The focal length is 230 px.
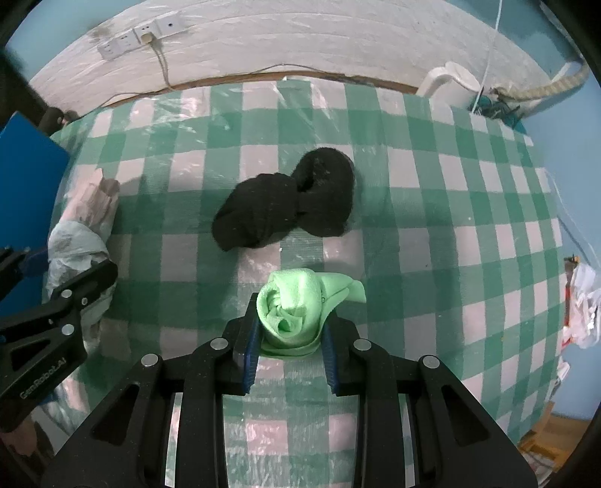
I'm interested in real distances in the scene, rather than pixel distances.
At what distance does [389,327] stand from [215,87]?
24.9 cm

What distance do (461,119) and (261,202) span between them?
8.99 inches

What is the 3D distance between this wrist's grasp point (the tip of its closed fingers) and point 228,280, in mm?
54

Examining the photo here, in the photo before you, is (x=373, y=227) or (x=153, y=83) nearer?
(x=373, y=227)

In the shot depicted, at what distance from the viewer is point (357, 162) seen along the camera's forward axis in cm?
17.3

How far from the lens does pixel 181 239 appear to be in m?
0.161

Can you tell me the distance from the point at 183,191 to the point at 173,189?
10 millimetres

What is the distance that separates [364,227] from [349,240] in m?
0.016

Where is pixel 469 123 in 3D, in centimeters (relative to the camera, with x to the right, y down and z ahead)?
(19.4, -13.0, 17.0)

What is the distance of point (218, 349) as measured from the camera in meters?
0.073

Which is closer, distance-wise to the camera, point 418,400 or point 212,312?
point 418,400

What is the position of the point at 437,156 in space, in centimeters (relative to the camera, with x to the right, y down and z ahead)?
(13.8, -8.1, 17.4)

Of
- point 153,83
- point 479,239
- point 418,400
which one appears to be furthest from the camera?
point 153,83

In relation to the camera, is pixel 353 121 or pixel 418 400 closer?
pixel 418 400

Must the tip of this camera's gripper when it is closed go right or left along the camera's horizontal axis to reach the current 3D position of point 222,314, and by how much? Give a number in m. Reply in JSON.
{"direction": "left", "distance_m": 0.048}

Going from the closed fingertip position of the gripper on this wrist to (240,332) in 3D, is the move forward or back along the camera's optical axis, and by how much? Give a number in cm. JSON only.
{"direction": "back", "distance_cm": 4.5}

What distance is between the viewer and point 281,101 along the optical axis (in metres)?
0.171

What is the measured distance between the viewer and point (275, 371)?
14.4cm

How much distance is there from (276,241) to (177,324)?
96 millimetres

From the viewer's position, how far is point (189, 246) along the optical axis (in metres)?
0.160

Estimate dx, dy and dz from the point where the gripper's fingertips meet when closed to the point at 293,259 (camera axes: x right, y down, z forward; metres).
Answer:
(0.001, -0.025, 0.033)

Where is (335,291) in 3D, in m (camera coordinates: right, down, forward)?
(0.022, 0.024, 0.110)

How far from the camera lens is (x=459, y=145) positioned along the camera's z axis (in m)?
0.174

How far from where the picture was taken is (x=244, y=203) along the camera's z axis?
5.32 inches

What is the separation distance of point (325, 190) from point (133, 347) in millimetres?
182

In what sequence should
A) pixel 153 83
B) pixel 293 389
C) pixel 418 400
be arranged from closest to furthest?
pixel 418 400, pixel 293 389, pixel 153 83

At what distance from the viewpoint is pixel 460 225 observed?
0.167 metres
